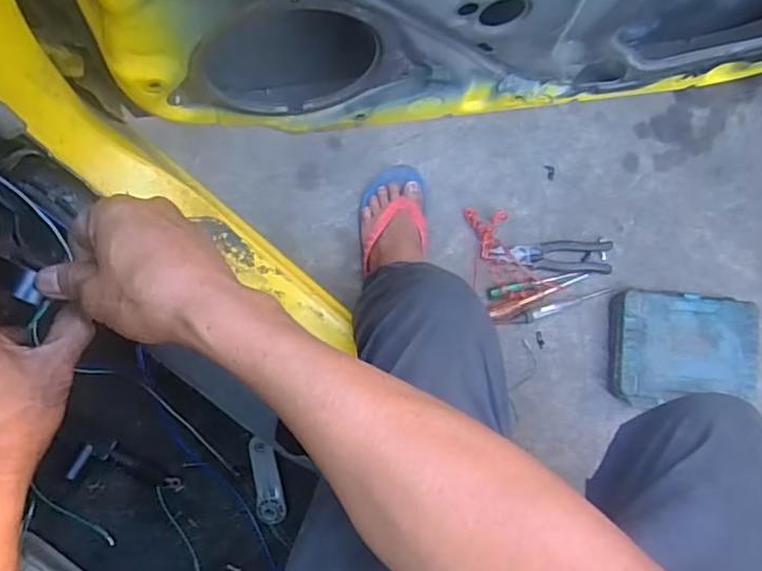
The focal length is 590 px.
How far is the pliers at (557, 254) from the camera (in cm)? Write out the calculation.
Edge pixels: (488, 257), (608, 257)
Actual size across the view ≈ 20.2 cm
Apparent size = 608 − 488 = 120 px
Distance = focal length × actual size ÷ apparent size = 590 × 20.2 ÷ 120 = 99.3 cm
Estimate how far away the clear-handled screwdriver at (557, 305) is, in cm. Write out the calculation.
Edge pixels: (510, 324), (615, 288)
Actual size across the view ≈ 18.4 cm
Apparent size = √((615 − 510)² + (324 − 288)²) = 111 px
Distance = focal length × actual size ÷ apparent size = 590 × 18.4 ÷ 111 = 97.8 cm
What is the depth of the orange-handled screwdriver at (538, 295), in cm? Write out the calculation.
Edge pixels: (492, 320), (587, 275)
Actual size across the view ≈ 17.2 cm
Apparent size = √((587 − 492)² + (320 − 275)²) = 105 px
Distance = focal length × actual size ÷ apparent size = 590 × 17.2 ÷ 105 = 96.6 cm
